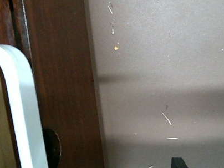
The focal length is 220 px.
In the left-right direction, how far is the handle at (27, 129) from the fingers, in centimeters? I'd say 4.0 cm to the left.
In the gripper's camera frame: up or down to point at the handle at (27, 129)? Up, as the camera sees it.
